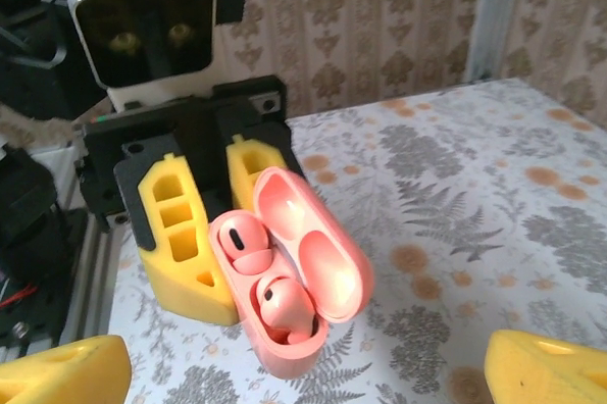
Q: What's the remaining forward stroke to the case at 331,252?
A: 34 mm
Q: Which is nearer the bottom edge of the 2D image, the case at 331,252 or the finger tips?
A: the finger tips
